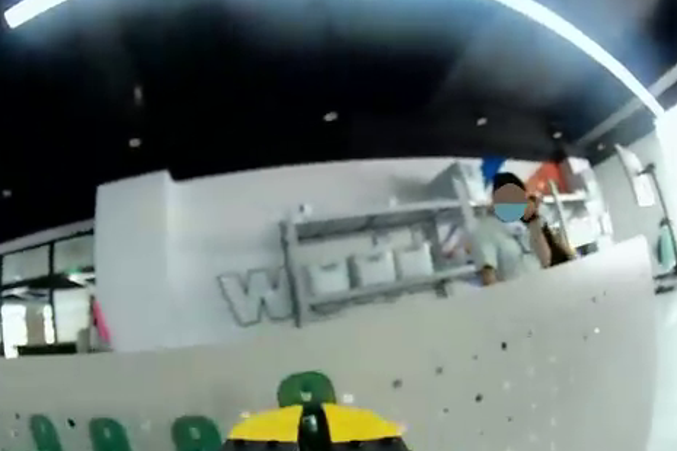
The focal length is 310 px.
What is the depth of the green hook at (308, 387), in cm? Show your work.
Actual size ≈ 2.3 cm
Endpoints: (277, 390), (333, 385)
Size in pixels = √((333 − 277)² + (390 − 385)²) = 56 px
Distance from the camera = focal length × actual size / size in pixels = 310 × 2.3 / 56 = 12.7 cm
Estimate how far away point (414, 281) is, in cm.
211.4
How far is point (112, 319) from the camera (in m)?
2.146
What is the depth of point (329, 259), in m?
2.570
